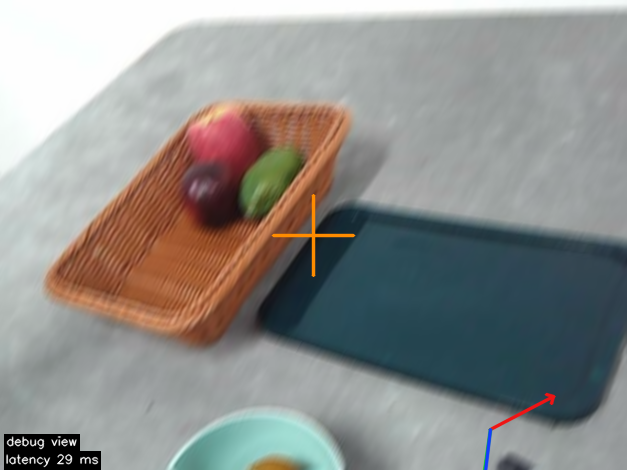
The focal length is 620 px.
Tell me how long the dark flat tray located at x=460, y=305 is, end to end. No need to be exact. 27 centimeters
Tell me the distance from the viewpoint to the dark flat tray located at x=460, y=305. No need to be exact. 47 centimeters
